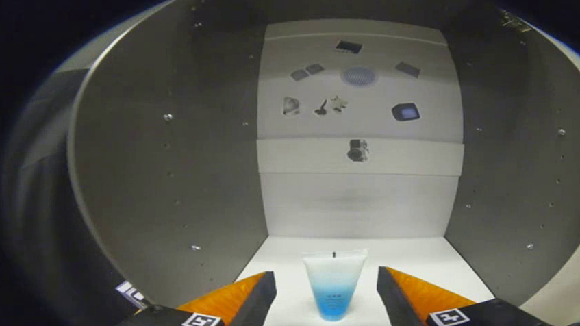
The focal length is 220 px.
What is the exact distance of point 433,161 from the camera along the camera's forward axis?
34.2 centimetres

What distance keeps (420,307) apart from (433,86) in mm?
404

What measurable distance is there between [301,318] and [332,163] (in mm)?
290

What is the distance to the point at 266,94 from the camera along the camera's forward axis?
411 mm

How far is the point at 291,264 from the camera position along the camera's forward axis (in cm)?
33.6

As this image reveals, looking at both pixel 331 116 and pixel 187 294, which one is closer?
pixel 187 294

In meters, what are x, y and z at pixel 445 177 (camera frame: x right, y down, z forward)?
(0.280, 0.019, 0.339)

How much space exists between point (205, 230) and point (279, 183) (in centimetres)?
19.4

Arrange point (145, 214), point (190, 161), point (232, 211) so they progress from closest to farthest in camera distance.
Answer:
point (145, 214) < point (190, 161) < point (232, 211)

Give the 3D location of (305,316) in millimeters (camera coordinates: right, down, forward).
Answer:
(12, 216, 215)

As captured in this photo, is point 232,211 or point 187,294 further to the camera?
point 232,211

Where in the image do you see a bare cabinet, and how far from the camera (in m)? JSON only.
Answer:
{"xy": [169, 149], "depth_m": 0.214}

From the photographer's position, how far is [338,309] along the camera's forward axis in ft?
0.591

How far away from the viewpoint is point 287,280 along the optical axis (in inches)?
11.56

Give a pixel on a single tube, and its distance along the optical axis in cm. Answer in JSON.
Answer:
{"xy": [333, 283], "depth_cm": 16.5}

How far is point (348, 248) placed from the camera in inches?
14.45

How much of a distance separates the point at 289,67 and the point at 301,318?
0.463 meters

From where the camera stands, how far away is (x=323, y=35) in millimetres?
370

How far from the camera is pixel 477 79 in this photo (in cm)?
23.9
